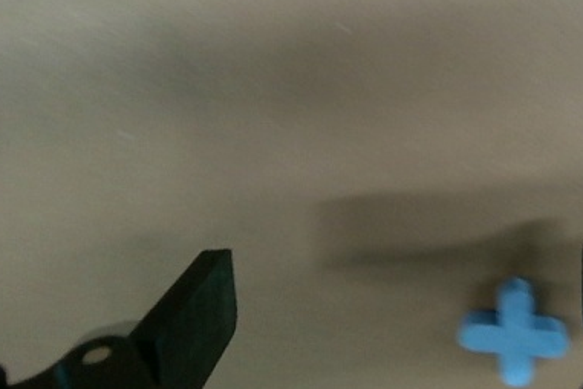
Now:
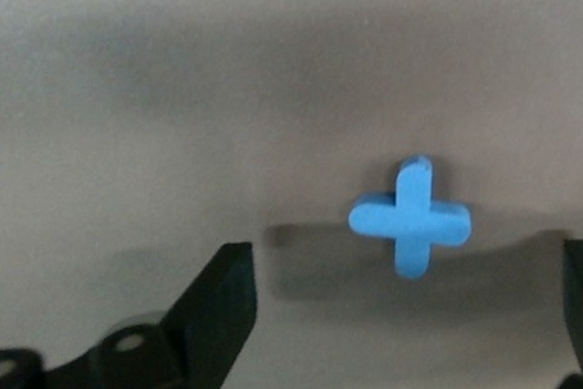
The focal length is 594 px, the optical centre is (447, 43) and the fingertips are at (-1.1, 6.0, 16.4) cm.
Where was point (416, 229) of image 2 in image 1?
[518, 345]
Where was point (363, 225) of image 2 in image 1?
[469, 342]
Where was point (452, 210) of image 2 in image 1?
[549, 326]
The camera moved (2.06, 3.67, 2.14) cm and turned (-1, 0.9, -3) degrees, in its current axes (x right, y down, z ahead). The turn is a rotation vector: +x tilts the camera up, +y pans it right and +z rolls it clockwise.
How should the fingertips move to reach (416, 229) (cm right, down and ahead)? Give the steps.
Match in image 1: (518, 345)
Lens distortion: small
With the camera's turn undone = (518, 345) rotated by (1, -0.9, 3) degrees = (493, 335)
Disparity in y = 335 - 229 = 106 px
Pixels from centre = 335 - 43 = 292 px
Depth = (focal length · move down - pixels from centre · move ahead) / disparity = (594 · 3.67 - 292 · 2.14) / 106 = (2179.98 - 624.88) / 106 = 1555.1 / 106 = 14.7 cm
Right of the camera = (x - centre x) · depth / focal length = (416 - 447) · 14.7 / 594 = -0.8 cm
Down from the camera = (y - centre y) · depth / focal length = (229 - 43) · 14.7 / 594 = 4.6 cm
Offset = (right, down, depth) - fingertips = (-0.8, 4.6, 14.7) - (-1.1, 6.0, 16.4) = (0.3, -1.4, -1.7) cm
Is that point where the fingertips would close? maybe
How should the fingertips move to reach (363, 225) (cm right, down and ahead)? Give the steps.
Match in image 1: (469, 342)
Lens distortion: small
With the camera's turn undone = (469, 342) rotated by (1, -0.9, 3) degrees = (444, 330)
Disparity in y = 330 - 225 = 105 px
Pixels from centre = 330 - 43 = 287 px
Depth = (focal length · move down - pixels from centre · move ahead) / disparity = (594 · 3.67 - 287 · 2.14) / 105 = (2179.98 - 614.18) / 105 = 1565.8 / 105 = 14.9 cm
Right of the camera = (x - centre x) · depth / focal length = (363 - 447) · 14.9 / 594 = -2.1 cm
Down from the camera = (y - centre y) · depth / focal length = (225 - 43) · 14.9 / 594 = 4.6 cm
Offset = (right, down, depth) - fingertips = (-2.1, 4.6, 14.9) - (-1.1, 6.0, 16.4) = (-1.0, -1.4, -1.5) cm
Is that point where the fingertips would close? maybe
